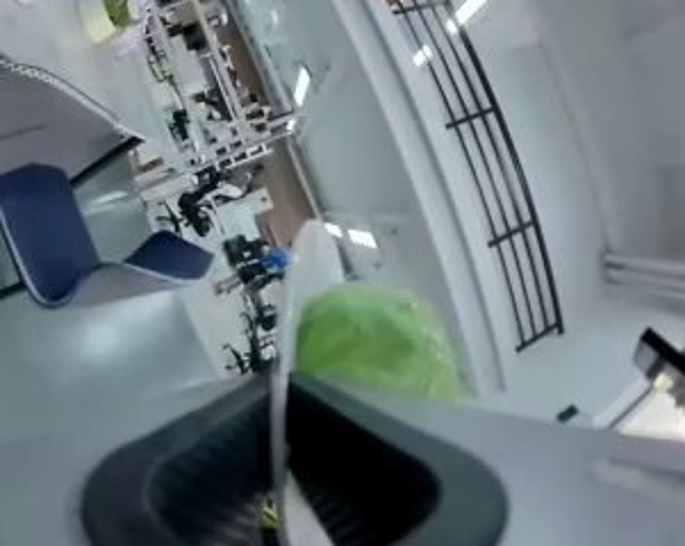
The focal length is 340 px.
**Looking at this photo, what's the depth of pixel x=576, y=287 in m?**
4.13

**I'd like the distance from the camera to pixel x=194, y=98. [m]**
2.81

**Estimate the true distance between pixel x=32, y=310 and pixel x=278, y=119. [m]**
2.47

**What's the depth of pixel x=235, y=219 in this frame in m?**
5.64

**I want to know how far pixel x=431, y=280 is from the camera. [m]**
3.89

